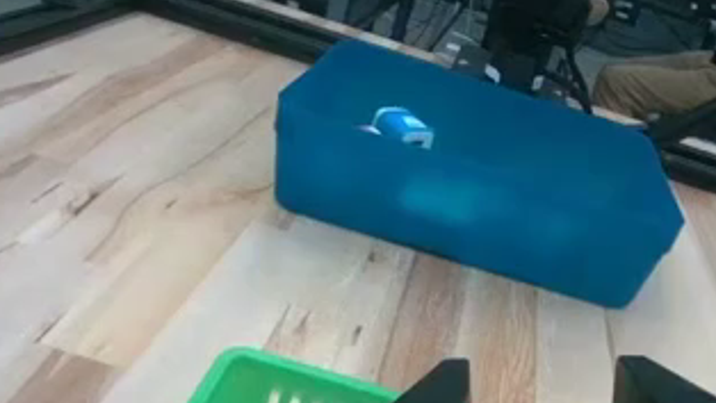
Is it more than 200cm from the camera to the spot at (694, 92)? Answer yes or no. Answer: Yes
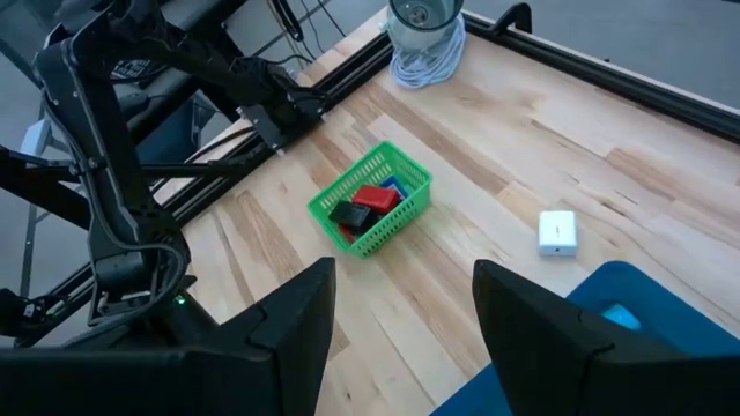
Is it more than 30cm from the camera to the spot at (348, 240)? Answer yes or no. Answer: Yes
